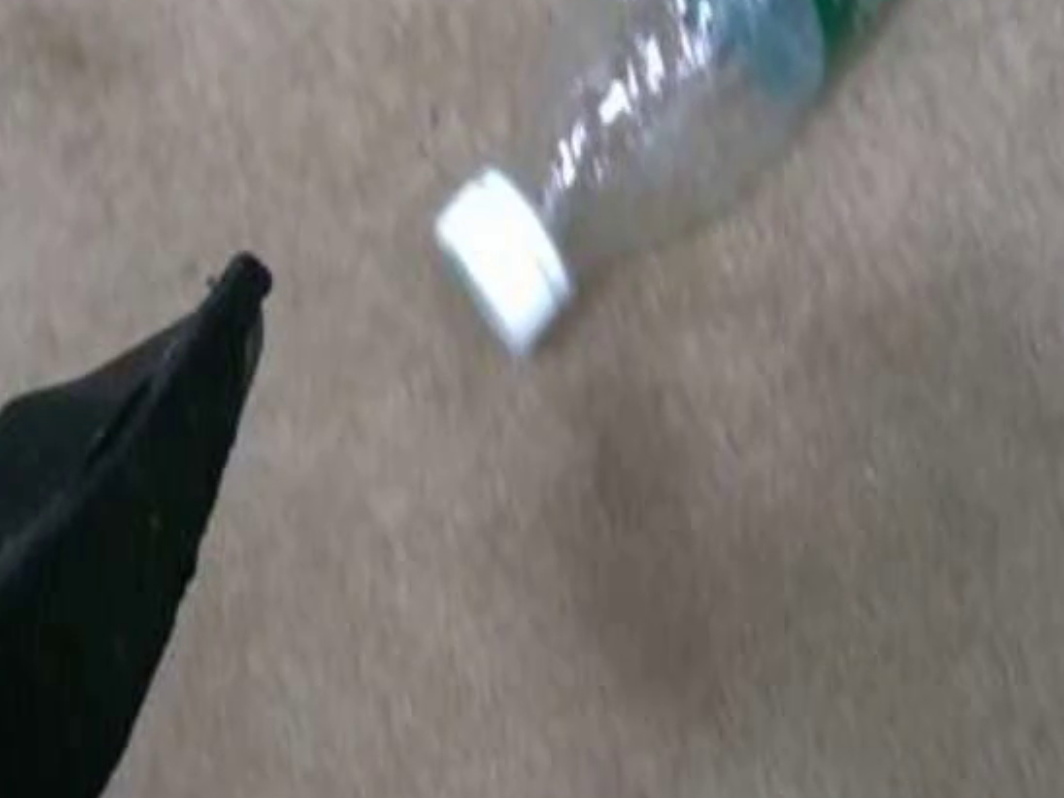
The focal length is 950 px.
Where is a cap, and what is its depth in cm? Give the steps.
Pixel: (501, 261)
Opposite edges: (466, 286), (549, 233)
Span in pixels = sqrt((549 - 466)^2 + (286 - 233)^2) = 98 px
True span: about 2.1 cm
Depth = focal length * true span / span in pixels = 950 * 2.1 / 98 = 20.4 cm
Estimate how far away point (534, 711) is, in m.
0.209
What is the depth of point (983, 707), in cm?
19.7
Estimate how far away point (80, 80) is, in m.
0.290
